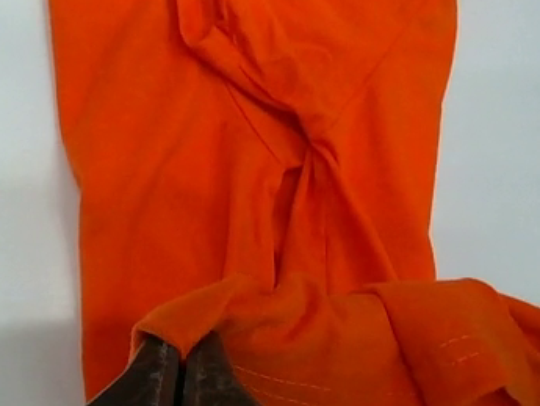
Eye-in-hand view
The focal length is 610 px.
Could you check which is nearer to the camera, the surface at (8,52) or the surface at (525,281)? Use a full sentence.
Between the surface at (8,52) and the surface at (525,281), the one more in the foreground is the surface at (8,52).
Give me the depth of the surface at (115,76). Use a full sentence.
The camera is separated from the surface at (115,76) by 0.273 m.
Along the viewing direction, how far away is the surface at (379,196)? Use a full sentence.
The camera sees the surface at (379,196) at a depth of 0.316 m.
